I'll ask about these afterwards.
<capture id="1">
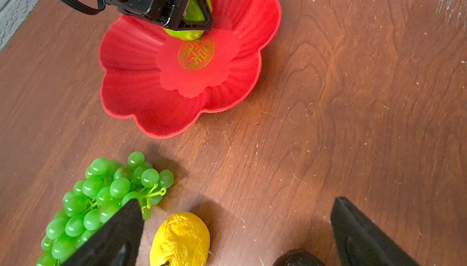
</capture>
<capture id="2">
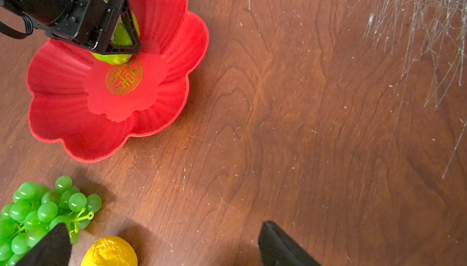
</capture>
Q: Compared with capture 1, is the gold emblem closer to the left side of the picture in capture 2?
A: yes
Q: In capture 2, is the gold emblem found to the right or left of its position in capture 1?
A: left
